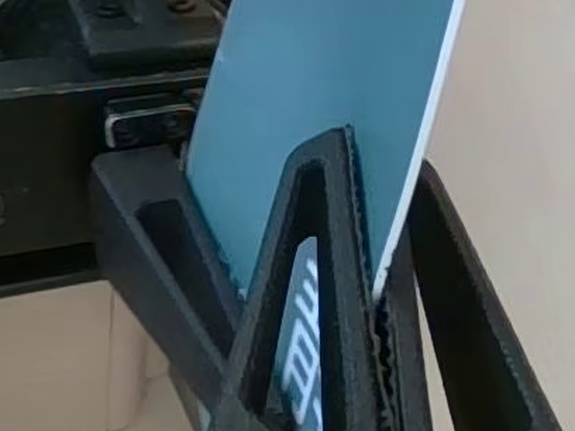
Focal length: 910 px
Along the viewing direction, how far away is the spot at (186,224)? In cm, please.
It's 18.4 cm away.

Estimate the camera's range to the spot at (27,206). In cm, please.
That's 20.5 cm.

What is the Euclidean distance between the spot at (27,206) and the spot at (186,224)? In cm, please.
Roughly 4.4 cm in a straight line.

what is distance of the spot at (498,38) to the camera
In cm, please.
The camera is 42.1 cm from the spot at (498,38).

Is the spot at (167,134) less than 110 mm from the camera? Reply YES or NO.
NO

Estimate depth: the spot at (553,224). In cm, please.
The camera is 41.8 cm from the spot at (553,224).

